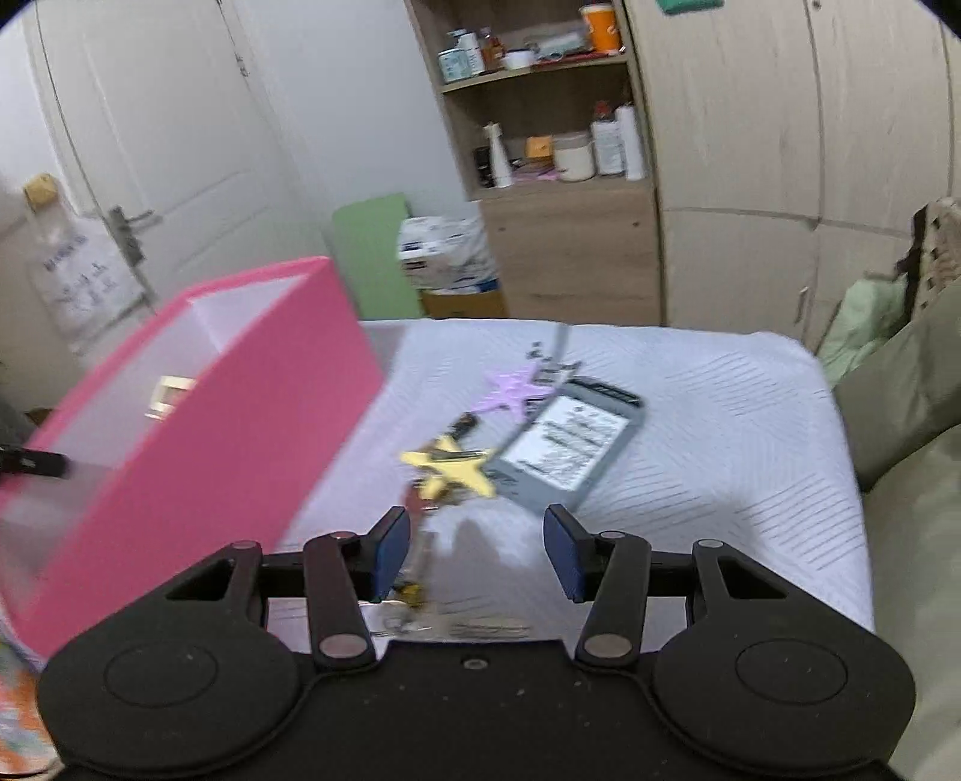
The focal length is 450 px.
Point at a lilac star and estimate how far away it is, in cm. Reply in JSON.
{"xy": [512, 392], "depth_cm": 29.2}
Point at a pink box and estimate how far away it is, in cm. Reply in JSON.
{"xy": [275, 348], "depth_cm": 24.0}
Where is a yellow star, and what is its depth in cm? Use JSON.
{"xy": [465, 473], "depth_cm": 24.3}
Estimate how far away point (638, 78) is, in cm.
71.9
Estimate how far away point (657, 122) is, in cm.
74.1
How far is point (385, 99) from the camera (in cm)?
125.9
